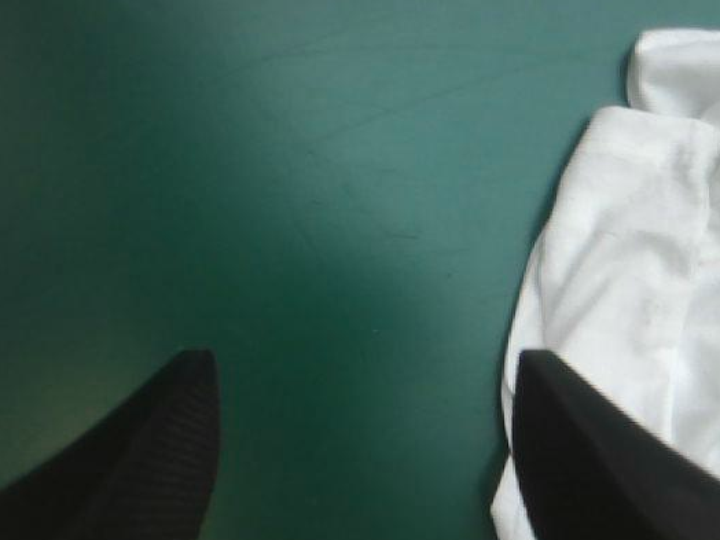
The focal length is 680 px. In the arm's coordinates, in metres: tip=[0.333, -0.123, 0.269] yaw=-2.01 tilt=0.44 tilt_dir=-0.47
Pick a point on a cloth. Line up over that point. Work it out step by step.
Cloth: pixel (668, 265)
Where the gripper would land: (363, 319)
Offset right in the picture ≈ 0.139 m
Offset up in the picture ≈ 0.021 m
Picture right, in the arm's axes = (cos(yaw), sin(yaw)) = (cos(-2.01), sin(-2.01)) = (-0.425, -0.905)
Picture up, in the arm's axes = (-sin(yaw), cos(yaw)) = (0.905, -0.425)
Move = offset right · picture right + offset up · picture up = 0.139 · (-0.425, -0.905) + 0.021 · (0.905, -0.425) = (-0.040, -0.135) m
Goal = tip + move = (0.333, -0.123) + (-0.040, -0.135) = (0.293, -0.258) m
Length of the move = √((-0.040)² + (-0.135)²) = 0.141 m
Lined up to begin with (within 0.02 m)? 0.141 ≥ 0.02, so no
